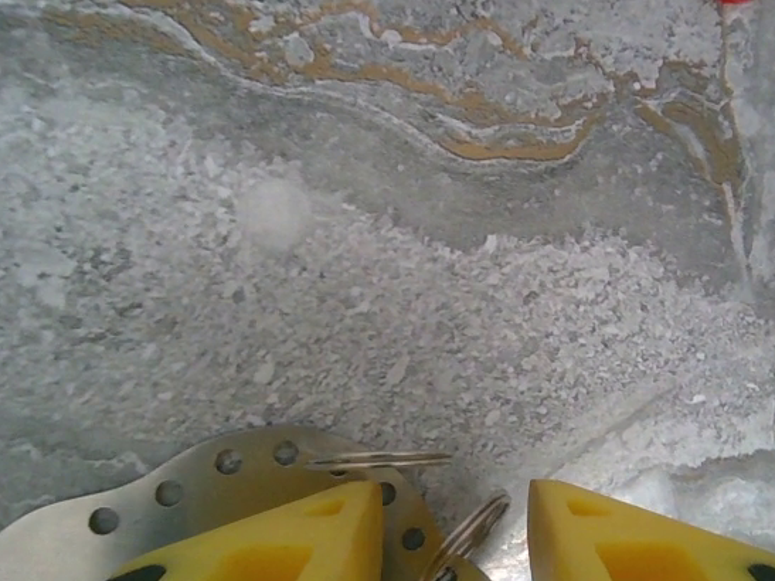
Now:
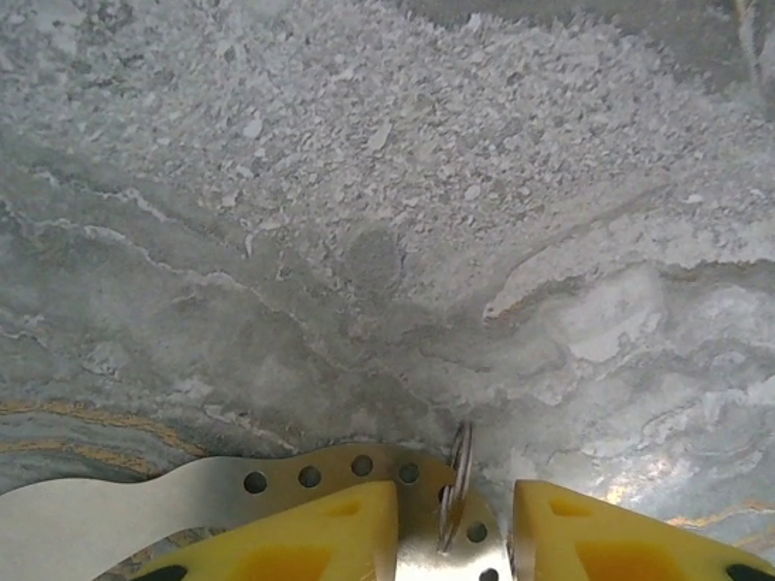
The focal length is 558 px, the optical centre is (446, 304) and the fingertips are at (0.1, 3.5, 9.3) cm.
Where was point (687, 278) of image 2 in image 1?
[695, 477]
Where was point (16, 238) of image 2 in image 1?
out of view
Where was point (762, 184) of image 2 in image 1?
[757, 378]
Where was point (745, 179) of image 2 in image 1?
[742, 374]
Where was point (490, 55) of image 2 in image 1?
[507, 276]
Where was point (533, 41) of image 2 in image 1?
[547, 259]
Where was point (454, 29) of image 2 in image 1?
[470, 251]
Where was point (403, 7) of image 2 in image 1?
[419, 233]
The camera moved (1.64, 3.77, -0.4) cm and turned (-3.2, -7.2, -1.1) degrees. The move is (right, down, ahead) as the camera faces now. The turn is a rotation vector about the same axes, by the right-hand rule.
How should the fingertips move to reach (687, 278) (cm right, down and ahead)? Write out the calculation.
Same point in image 1: (695, 477)
Lens distortion: small
Without the rotation = (695, 477) rotated by (3.2, 7.2, 1.1) degrees = (776, 459)
Parallax in y = 459 - 278 = 181 px
Pixels from centre = 459 - 304 = 155 px
Depth = (focal length * move down - pixels from centre * move ahead) / parallax = (558 * 3.77 - 155 * (-0.4)) / 181 = (2103.66 - (-62)) / 181 = 2165.66 / 181 = 12.0 cm
Right of the camera = (x - centre x) * depth / focal length = (687 - 446) * 12.0 / 558 = 5.2 cm
Down from the camera = (y - centre y) * depth / focal length = (278 - 304) * 12.0 / 558 = -0.6 cm
Offset = (right, down, depth) - fingertips = (5.2, -0.6, 12.0) - (0.1, 3.5, 9.3) = (5.1, -4.1, 2.7) cm
Between the fingers? no
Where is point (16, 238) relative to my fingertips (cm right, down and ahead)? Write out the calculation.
Same point in image 1: out of view, so can't triangulate
Estimated depth ~ 9.4 cm
Right of the camera = (x - centre x) * depth / focal length = (16 - 446) * 9.4 / 558 = -7.2 cm
Down from the camera = (y - centre y) * depth / focal length = (238 - 304) * 9.4 / 558 = -1.1 cm
Offset = (right, down, depth) - fingertips = (-7.2, -1.1, 9.4) - (0.1, 3.5, 9.3) = (-7.3, -4.6, 0.1) cm
Between the fingers? no
